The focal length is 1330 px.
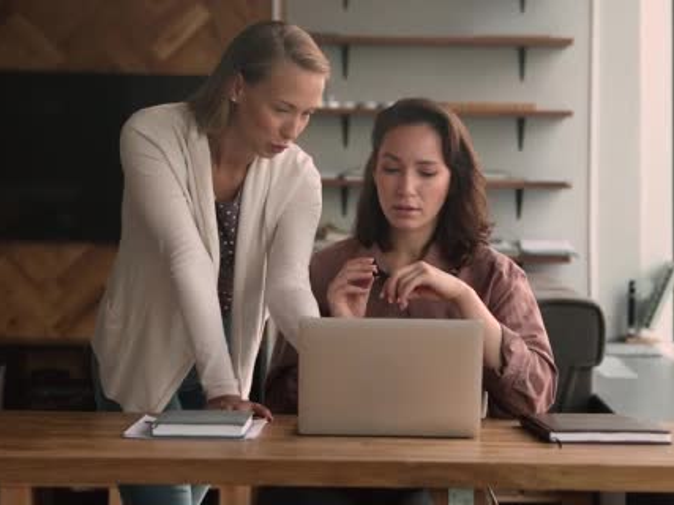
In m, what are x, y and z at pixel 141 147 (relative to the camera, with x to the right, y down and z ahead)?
(-0.34, -0.18, 2.30)

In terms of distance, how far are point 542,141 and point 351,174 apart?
977 millimetres

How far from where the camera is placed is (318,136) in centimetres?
634

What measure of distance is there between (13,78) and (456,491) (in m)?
4.86

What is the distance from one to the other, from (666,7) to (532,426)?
15.4 ft

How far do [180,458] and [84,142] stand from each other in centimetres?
465

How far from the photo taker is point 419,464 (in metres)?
1.79

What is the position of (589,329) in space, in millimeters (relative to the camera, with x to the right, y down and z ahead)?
(725, 220, 3805)

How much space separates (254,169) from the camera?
240cm

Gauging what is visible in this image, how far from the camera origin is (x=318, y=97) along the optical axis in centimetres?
237

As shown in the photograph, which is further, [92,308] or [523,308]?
[92,308]

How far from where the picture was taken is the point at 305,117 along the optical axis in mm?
2354

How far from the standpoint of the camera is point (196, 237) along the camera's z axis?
226cm

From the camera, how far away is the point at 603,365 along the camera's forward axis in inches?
210

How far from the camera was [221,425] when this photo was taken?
6.45ft

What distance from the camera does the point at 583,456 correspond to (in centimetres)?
185

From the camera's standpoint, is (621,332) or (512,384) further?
(621,332)

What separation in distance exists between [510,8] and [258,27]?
4.18 metres

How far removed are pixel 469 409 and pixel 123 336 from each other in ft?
2.50

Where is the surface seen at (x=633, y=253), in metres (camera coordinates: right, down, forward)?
(1.44, 0.00, 6.44)

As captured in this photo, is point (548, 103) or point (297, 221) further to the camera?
point (548, 103)
